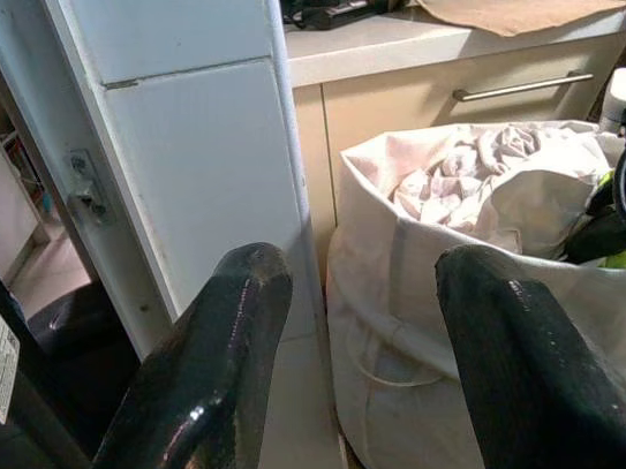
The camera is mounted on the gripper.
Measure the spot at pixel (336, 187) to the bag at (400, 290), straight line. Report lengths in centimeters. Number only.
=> 37.0
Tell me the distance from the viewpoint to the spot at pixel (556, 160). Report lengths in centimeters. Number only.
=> 45.5
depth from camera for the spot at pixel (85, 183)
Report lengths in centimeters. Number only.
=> 34.1
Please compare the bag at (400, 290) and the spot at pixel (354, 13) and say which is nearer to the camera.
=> bag at (400, 290)
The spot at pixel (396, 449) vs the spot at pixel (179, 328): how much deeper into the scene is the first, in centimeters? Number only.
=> 35.9
